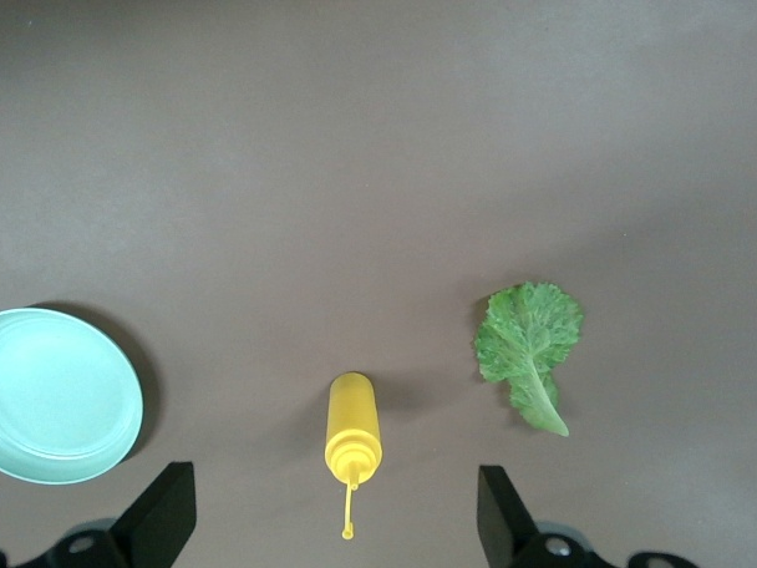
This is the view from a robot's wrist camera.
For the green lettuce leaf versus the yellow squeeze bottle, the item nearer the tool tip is the yellow squeeze bottle.
